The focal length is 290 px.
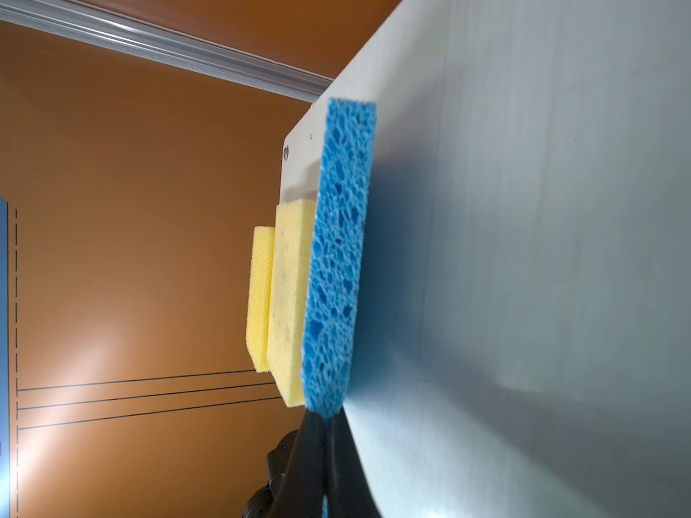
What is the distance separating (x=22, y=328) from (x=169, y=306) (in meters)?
0.242

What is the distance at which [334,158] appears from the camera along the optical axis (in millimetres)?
87

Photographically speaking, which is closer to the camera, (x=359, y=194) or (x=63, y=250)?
(x=359, y=194)

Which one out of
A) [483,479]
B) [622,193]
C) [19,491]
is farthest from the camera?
[19,491]

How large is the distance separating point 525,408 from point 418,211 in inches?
2.41

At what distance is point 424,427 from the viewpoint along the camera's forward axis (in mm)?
98

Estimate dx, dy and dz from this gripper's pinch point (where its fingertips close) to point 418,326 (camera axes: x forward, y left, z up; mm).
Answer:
(7, -33, 26)

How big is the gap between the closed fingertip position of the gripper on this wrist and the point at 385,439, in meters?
0.038

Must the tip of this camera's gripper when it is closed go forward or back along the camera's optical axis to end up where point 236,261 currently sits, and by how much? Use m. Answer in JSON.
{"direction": "forward", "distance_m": 0.543}

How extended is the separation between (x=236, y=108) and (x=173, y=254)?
0.317m

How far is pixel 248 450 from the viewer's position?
28.16 inches

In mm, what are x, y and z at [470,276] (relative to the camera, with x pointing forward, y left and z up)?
(83, -34, -4)

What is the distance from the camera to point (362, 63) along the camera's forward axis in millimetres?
151

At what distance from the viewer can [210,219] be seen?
60.2 centimetres

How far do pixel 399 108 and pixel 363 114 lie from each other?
41 mm

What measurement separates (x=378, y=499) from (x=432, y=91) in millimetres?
148

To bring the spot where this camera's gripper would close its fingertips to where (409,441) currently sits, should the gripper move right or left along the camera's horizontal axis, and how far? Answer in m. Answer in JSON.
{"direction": "right", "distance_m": 0.030}

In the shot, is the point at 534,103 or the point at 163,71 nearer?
the point at 534,103

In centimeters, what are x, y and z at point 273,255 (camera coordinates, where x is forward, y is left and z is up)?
(23.2, 5.9, 0.3)

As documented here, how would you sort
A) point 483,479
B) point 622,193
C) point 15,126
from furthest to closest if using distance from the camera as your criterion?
point 15,126, point 483,479, point 622,193

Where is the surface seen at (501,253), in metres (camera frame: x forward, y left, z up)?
(0.075, -0.038, 0.001)

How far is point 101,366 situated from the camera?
0.555 m

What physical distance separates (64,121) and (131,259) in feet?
0.835

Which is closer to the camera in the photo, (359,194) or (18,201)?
(359,194)

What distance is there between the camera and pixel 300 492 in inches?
2.40

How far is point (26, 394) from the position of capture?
1.670 feet

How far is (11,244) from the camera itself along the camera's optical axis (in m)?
0.469
